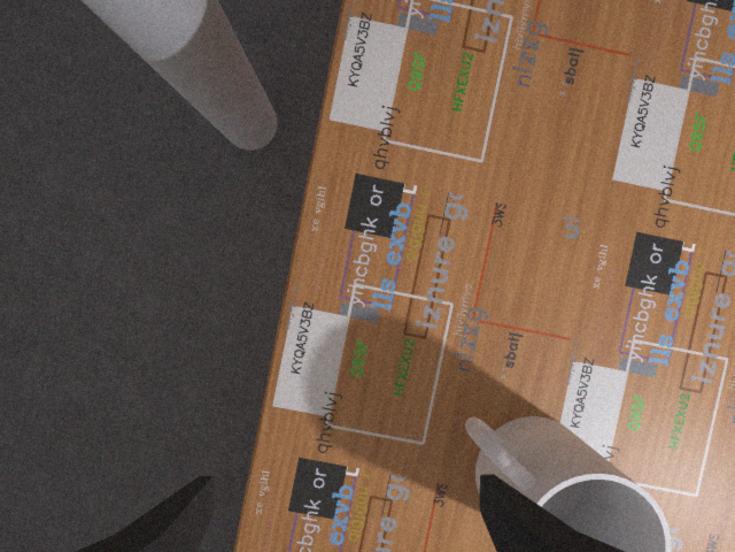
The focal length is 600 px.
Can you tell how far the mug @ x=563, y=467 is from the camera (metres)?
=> 0.33
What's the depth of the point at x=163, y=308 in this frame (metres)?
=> 1.01
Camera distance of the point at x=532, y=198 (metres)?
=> 0.42
